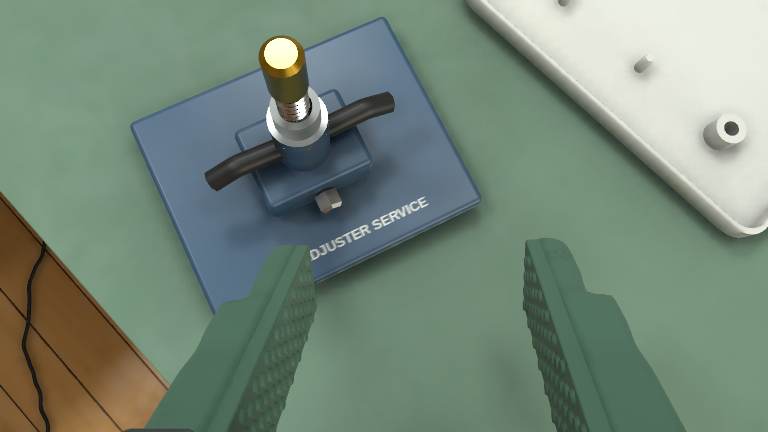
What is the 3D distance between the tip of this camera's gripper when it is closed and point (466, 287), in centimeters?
14.6

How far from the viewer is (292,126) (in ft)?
0.735

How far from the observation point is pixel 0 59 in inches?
12.30

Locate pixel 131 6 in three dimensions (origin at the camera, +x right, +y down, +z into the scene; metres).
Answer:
(-0.134, -0.111, 0.323)

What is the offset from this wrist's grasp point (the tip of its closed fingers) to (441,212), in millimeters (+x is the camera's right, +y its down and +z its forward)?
(19, -17, 131)

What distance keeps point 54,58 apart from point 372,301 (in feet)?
0.678

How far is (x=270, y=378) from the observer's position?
0.394ft

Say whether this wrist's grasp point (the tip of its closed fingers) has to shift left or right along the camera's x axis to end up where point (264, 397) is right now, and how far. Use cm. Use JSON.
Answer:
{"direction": "left", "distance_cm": 3.2}

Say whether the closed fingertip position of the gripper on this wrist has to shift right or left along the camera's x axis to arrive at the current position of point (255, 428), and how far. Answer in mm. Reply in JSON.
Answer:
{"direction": "left", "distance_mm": 32}

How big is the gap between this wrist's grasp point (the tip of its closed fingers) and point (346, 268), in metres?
0.131

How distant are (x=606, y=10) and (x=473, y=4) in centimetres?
7.5

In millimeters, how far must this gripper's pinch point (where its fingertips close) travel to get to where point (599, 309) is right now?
54

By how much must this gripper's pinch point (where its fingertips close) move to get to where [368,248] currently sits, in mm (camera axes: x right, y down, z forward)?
(-16, 0, 126)

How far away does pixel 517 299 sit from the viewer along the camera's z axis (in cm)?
30.4

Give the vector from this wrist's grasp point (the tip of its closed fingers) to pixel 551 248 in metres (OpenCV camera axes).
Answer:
(0.032, -0.008, -0.015)

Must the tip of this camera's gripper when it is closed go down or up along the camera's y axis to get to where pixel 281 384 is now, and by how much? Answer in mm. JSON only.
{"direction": "down", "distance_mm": 20}

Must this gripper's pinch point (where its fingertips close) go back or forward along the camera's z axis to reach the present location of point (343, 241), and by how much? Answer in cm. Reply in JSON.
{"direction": "forward", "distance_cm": 12.5}

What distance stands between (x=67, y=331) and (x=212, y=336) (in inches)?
42.37

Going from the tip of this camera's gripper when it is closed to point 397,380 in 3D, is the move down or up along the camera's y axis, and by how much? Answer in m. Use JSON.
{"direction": "down", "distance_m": 0.064}

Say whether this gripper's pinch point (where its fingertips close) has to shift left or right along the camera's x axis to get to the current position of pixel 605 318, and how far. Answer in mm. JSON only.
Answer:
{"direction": "right", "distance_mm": 34}
